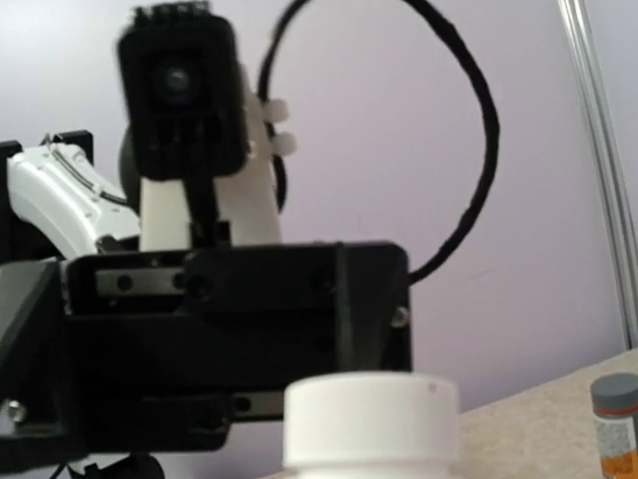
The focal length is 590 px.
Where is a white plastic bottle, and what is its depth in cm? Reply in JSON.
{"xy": [370, 437], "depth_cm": 7.9}
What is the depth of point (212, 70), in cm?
16.7
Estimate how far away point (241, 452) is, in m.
0.797
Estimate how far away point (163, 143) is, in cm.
17.6
